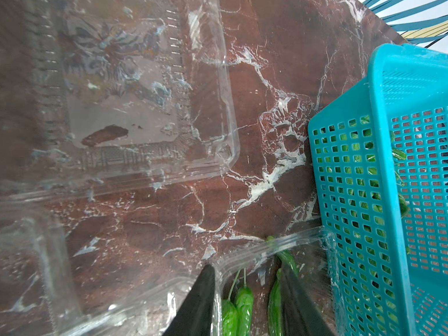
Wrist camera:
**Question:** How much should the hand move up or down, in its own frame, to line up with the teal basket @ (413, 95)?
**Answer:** 1.5 in up.

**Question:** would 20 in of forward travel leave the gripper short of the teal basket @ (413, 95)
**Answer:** Nope.

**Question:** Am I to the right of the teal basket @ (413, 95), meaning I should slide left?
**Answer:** Nope.

